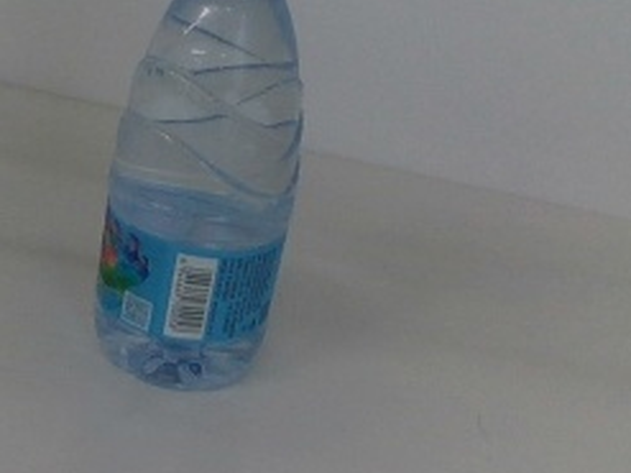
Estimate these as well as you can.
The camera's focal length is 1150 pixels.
Input: If you measured straight from the point at <279, 456> to the point at <261, 65> with a ruler, what would you get (centimeters)? Answer in JSON.
Output: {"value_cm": 13.2}
Input: Does the point at <231, 6> or the point at <34, 149> sit farther from the camera? Answer in JSON.
Output: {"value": "point at <34, 149>"}
Input: Which is more close to camera, the point at <261, 65> or the point at <507, 412>? Answer in JSON.
Output: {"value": "point at <261, 65>"}
Input: What distance separates the point at <231, 6> from the point at <34, 149> (centimeters)? Answer in JSON.
Output: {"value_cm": 23.9}
Input: Camera-to-point at <26, 443> range (centimeters)? Answer in JSON.
Output: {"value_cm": 36.7}
